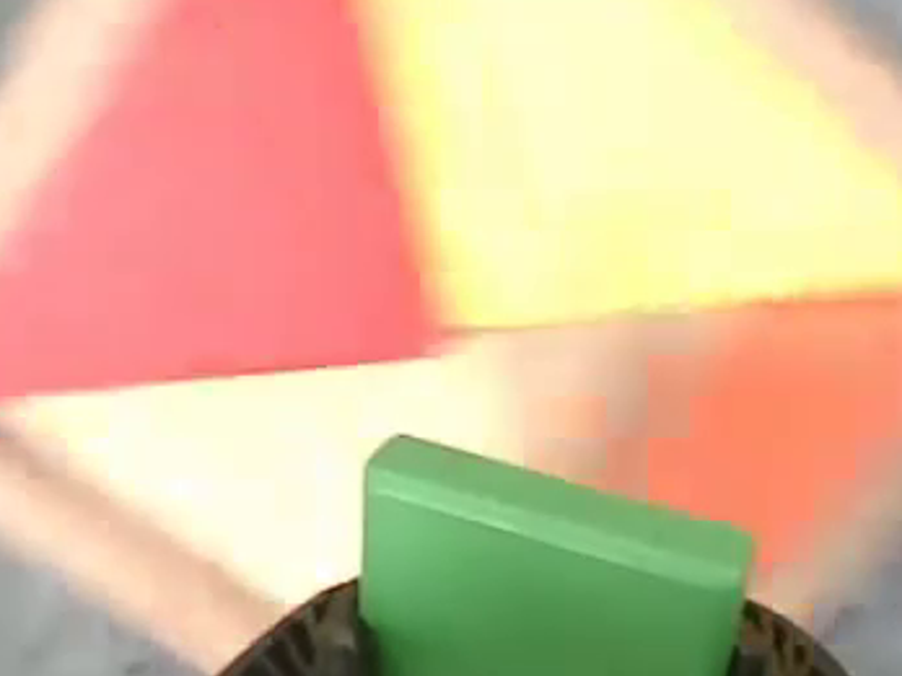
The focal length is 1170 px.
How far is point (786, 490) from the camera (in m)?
0.160
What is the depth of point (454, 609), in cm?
11.0
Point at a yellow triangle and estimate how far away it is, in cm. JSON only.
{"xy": [612, 154], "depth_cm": 14.5}
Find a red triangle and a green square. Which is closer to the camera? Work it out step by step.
Red triangle: at (809, 405), depth ≈ 15.6 cm
Green square: at (550, 617), depth ≈ 10.8 cm
Depths: 10.8 < 15.6
Closer to the camera: green square
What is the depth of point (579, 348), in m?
0.156
